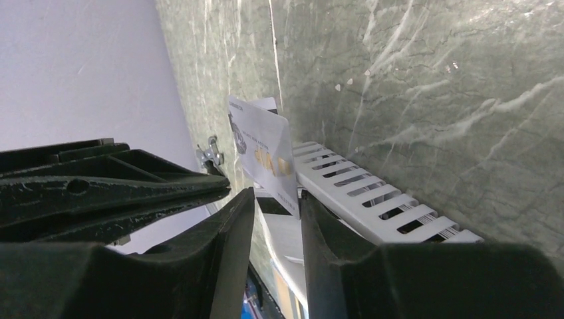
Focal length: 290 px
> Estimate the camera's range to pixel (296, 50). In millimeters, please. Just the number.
182
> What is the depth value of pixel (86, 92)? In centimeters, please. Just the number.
60.1
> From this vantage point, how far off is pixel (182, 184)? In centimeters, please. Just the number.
17.3
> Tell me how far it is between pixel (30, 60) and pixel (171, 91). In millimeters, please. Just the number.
255
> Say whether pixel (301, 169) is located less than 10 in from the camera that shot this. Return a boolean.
True
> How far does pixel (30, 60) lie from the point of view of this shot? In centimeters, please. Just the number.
54.0
